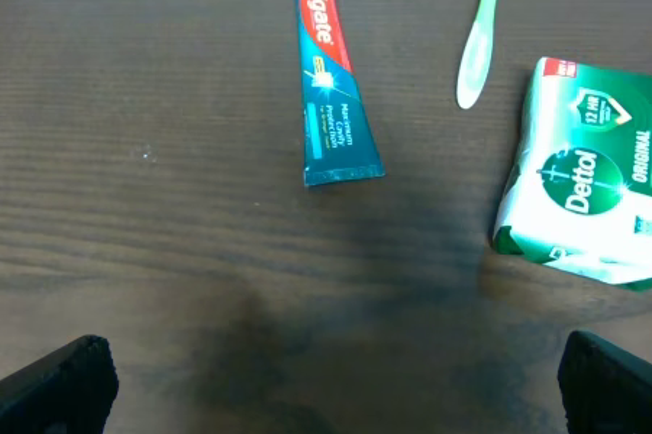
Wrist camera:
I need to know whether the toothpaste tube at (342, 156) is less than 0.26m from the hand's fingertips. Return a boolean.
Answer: True
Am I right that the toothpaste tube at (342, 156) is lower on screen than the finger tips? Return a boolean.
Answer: False
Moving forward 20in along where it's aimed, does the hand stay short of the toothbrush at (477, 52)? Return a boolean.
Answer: False
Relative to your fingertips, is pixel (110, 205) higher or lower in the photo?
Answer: Higher
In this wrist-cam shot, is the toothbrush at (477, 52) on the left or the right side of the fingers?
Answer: right
